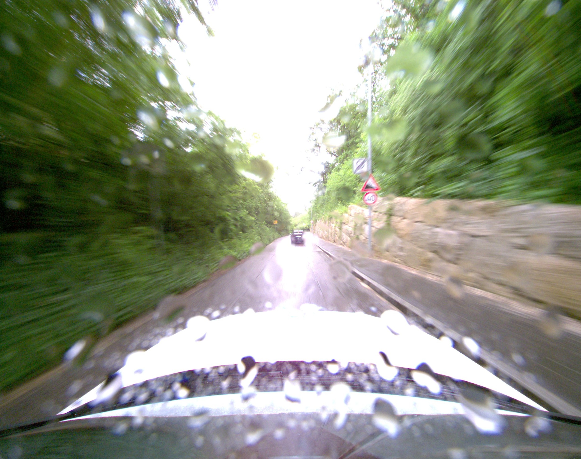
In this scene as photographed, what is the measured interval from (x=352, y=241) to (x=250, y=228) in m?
7.96

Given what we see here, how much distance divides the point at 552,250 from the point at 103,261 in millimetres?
7249

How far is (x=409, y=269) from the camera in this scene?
6.38m

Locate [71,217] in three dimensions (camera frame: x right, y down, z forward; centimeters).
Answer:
(-424, -20, 414)

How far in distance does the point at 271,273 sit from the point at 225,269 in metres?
2.05

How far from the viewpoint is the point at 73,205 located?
4206 millimetres

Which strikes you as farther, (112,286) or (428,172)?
(428,172)

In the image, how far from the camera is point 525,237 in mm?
3471

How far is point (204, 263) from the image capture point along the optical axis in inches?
302

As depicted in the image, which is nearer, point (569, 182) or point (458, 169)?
point (569, 182)

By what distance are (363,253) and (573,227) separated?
8.11 meters

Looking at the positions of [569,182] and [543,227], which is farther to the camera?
[569,182]

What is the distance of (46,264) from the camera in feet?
10.2

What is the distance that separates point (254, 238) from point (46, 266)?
516 inches

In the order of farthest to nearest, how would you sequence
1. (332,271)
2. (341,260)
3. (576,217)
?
(341,260)
(332,271)
(576,217)

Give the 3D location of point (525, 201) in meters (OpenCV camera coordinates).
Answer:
(4.05, -0.46, 3.81)

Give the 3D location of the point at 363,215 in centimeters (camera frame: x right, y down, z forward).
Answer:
(378, -68, 1195)

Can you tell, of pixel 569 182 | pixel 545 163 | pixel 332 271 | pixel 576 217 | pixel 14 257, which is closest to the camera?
pixel 14 257

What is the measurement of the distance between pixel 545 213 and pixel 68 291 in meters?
6.93

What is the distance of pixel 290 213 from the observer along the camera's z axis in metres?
65.3

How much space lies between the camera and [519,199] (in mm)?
4034

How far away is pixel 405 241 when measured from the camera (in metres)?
7.32

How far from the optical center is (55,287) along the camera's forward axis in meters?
2.86
